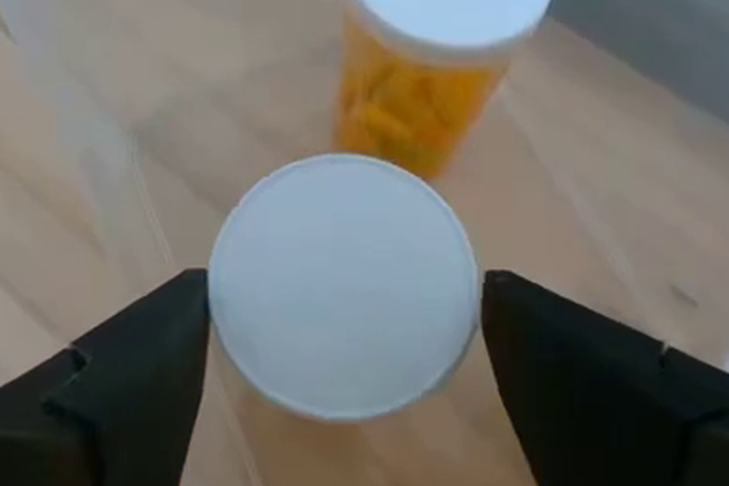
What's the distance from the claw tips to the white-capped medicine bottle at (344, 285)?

around 9 millimetres

